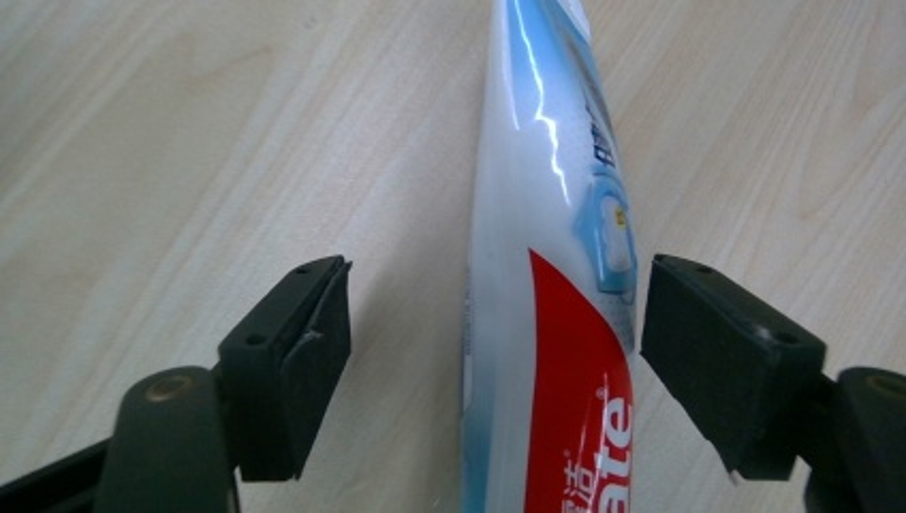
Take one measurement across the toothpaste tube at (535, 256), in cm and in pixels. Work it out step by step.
True span: about 3.9 cm
Edges: (471, 255), (635, 259)
Span in the image = sqrt((635 - 471)^2 + (259 - 255)^2) = 164 px
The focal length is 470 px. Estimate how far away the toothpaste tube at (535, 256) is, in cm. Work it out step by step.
Distance from the camera = focal length * true span / span in the image = 470 * 3.9 / 164 = 11.2 cm
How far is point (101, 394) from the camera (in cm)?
12.7
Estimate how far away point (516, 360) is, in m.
0.11
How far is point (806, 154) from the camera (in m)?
0.16
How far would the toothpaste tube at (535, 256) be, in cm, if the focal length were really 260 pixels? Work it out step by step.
Distance from the camera = focal length * true span / span in the image = 260 * 3.9 / 164 = 6.2 cm
